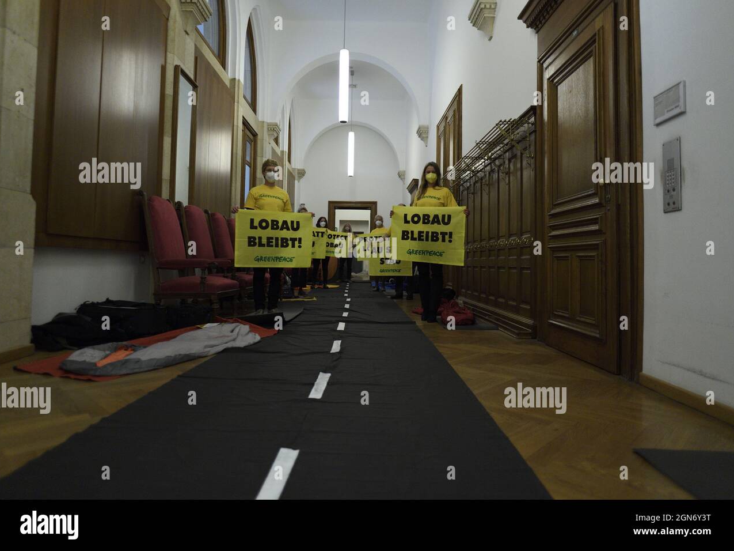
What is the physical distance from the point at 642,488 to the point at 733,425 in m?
0.87

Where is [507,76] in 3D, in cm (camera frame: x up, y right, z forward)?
(220, 155, 475)

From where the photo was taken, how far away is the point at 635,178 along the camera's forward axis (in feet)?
8.06

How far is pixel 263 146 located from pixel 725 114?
32.6 ft

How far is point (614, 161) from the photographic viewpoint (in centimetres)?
262

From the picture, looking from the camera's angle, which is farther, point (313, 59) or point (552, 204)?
point (313, 59)

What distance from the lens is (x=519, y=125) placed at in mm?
4162

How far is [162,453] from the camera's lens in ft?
4.39

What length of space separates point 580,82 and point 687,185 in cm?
141

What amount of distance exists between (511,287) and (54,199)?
4124 millimetres

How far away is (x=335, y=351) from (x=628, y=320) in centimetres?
183

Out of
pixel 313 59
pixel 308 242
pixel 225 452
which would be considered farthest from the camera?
pixel 313 59

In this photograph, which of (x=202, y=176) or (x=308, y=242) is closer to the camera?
(x=308, y=242)

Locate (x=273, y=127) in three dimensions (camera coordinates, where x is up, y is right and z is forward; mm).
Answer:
(3754, -2388, 10891)

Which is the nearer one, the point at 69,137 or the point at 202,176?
the point at 69,137

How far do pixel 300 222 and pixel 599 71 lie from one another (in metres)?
3.17

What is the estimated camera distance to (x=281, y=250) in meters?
4.72

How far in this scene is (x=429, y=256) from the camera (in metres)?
4.73

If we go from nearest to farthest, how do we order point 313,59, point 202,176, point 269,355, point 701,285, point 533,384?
1. point 701,285
2. point 533,384
3. point 269,355
4. point 202,176
5. point 313,59

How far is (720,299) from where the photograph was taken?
6.04 ft

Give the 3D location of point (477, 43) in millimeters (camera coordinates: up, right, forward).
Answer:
(3256, 1553, 6029)

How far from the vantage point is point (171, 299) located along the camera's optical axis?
511 cm

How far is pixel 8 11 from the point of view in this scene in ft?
8.43
